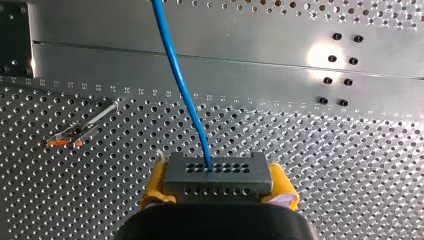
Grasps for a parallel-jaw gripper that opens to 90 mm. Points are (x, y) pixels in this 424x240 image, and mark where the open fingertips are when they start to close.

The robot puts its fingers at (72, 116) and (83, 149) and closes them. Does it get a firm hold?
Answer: Yes

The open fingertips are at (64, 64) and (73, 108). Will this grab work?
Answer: No

